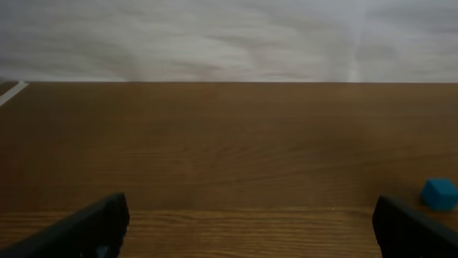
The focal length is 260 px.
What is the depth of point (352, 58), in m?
0.615
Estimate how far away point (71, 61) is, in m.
0.604
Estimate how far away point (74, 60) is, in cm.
60.3
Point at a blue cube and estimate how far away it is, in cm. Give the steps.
Position in the image: (440, 193)
Endpoints: (441, 179), (441, 210)
Apparent size = 210 − 179 = 31 px
Actual size ≈ 3.7 cm
Distance from the camera = focal length × actual size ÷ apparent size = 260 × 3.7 ÷ 31 = 31.0 cm
